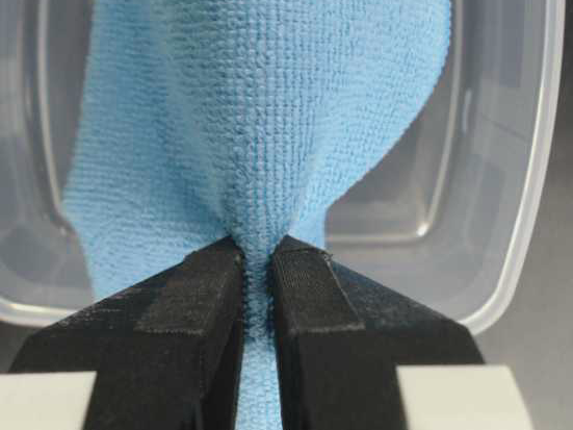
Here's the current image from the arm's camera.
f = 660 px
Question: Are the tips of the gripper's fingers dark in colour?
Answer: Yes, the tips of the gripper's fingers are black.

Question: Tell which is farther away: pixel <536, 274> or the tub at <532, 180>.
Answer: pixel <536, 274>

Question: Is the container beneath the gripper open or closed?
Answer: Open, with no lid

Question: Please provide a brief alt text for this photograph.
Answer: Gripper pinching a light blue cloth over a clear plastic container

